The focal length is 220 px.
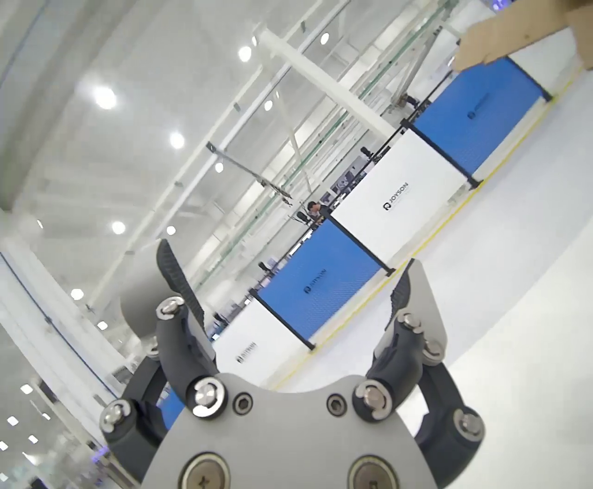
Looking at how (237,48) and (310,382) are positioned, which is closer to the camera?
(310,382)

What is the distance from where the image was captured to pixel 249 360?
9.439ft

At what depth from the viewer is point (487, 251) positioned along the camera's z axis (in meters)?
1.461

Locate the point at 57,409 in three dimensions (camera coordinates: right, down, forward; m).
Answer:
(-3.323, 2.277, 2.797)

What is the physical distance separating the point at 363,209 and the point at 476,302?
63.05 inches

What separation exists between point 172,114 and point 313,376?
622.6 centimetres

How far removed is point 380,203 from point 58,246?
704.8cm

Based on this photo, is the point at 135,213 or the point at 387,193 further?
the point at 135,213

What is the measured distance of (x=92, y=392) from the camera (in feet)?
9.195

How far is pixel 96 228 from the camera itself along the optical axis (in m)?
5.185

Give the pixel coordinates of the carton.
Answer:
(509, 33)

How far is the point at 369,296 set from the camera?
8.416ft

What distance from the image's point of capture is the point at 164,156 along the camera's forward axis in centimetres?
521.3

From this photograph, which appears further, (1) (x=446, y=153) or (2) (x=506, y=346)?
(1) (x=446, y=153)

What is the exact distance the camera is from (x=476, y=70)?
92.34 inches

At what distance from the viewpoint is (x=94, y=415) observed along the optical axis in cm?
273.1

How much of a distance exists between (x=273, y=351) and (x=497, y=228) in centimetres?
260.3

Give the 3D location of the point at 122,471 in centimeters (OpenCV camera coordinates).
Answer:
(-223.4, 294.9, 262.2)
